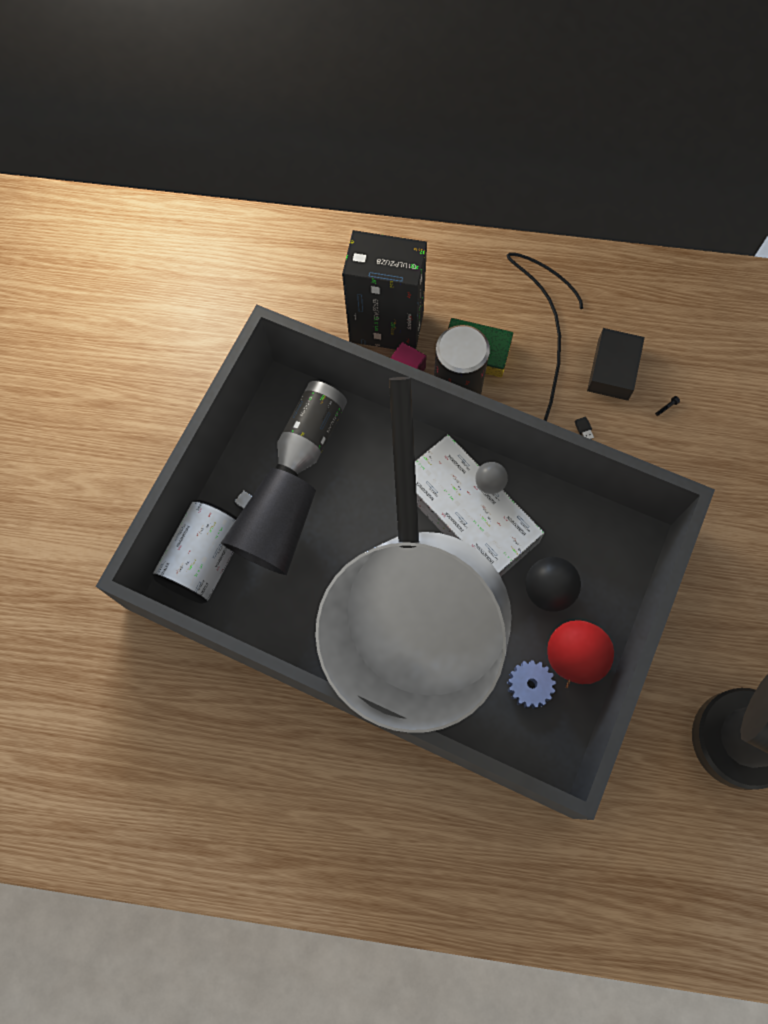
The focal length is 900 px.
The photo places the box at (x=384, y=289) at a depth of 1100 millimetres.
The z-distance from the camera to the USB stick at (x=584, y=427) is 1191 millimetres.
From where the picture was taken, the point at (x=719, y=758) is about 1031 millimetres away.
The range from the camera to the point at (x=187, y=674) is 1105 millimetres.
